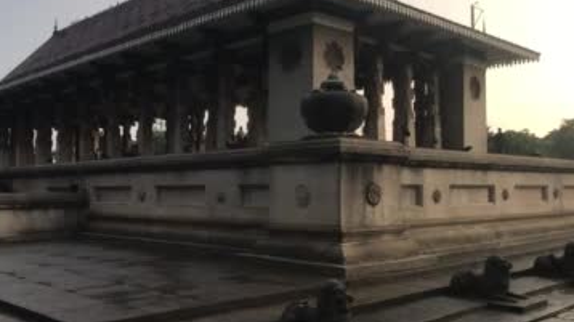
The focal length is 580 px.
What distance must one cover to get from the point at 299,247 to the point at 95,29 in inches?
922

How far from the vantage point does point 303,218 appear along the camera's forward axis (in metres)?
8.53

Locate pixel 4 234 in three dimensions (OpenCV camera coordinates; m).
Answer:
(-6.17, 1.61, 12.50)

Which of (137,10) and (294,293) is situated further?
(137,10)

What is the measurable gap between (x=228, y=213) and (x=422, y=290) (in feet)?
13.0

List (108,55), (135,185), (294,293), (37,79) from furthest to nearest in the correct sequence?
1. (37,79)
2. (108,55)
3. (135,185)
4. (294,293)

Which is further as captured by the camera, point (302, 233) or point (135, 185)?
point (135, 185)

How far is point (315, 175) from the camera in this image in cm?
842

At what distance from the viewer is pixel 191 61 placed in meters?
20.4

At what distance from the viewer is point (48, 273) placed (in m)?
7.99

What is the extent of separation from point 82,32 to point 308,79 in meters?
17.9

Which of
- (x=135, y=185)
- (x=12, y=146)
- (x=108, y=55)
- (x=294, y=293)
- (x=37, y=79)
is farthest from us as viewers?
(x=12, y=146)

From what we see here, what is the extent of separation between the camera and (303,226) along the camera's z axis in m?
8.49

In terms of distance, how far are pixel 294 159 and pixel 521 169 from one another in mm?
6886

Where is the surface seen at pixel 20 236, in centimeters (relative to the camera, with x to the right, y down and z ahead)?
(-590, 166, 1269)

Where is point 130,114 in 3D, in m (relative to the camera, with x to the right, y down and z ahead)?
(-6.52, -1.94, 23.92)

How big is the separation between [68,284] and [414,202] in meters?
5.81

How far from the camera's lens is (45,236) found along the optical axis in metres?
13.2

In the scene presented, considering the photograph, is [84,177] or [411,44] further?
[411,44]

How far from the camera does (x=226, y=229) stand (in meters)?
10.1

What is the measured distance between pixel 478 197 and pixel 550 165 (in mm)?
3809

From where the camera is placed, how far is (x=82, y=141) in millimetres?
25809

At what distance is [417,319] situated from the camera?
6320mm
